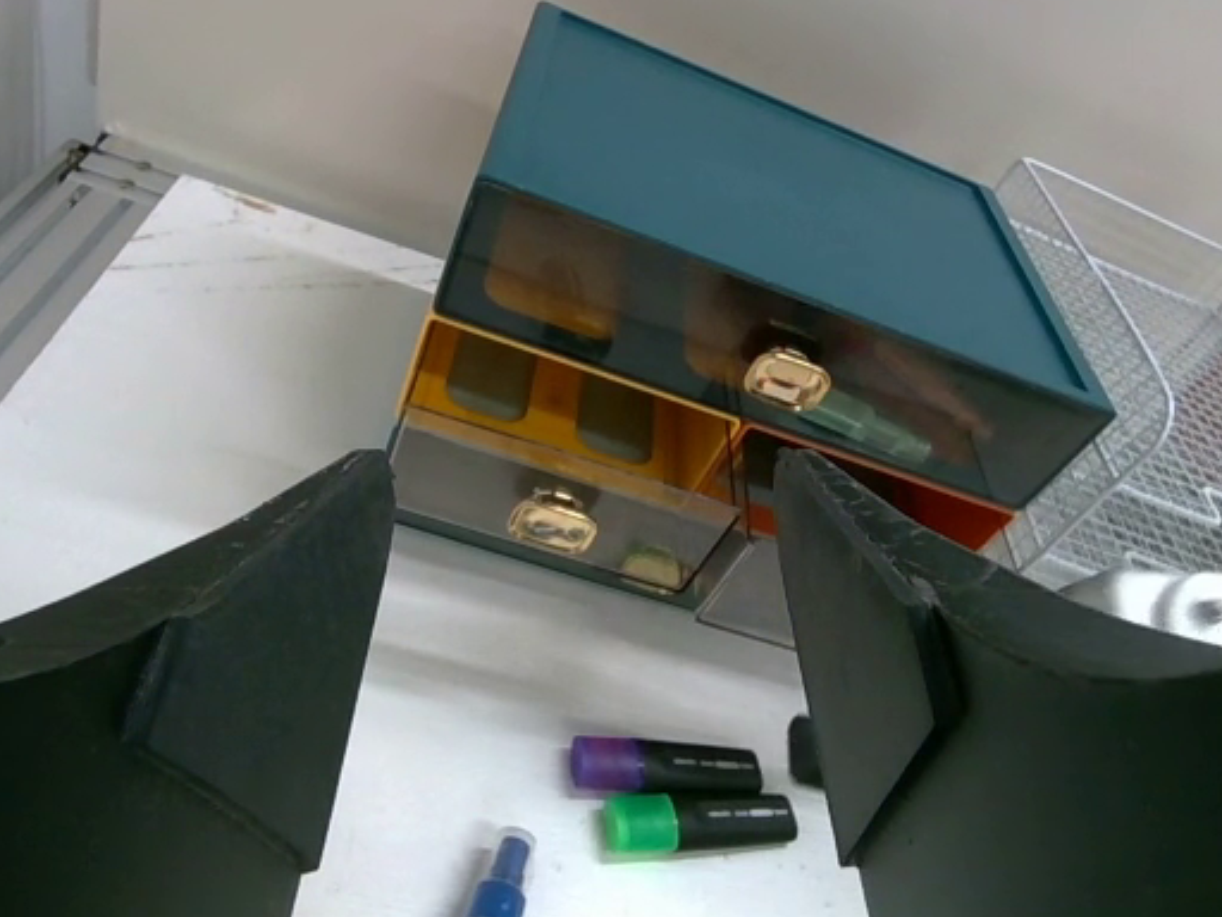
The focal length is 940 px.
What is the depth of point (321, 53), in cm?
67.0
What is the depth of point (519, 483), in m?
0.48
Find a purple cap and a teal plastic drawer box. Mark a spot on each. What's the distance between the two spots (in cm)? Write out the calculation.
Purple cap: at (602, 765), depth ≈ 45.4 cm
Teal plastic drawer box: at (679, 232), depth ≈ 41.8 cm
Difference in the image plane ≈ 25.7 cm
Depth difference = 45.4 - 41.8 = 3.6 cm
Distance = sqrt(difference in the image plane^2 + depth difference^2) = sqrt(25.7^2 + 3.6^2) = 26.0 cm
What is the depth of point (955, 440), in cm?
46.9
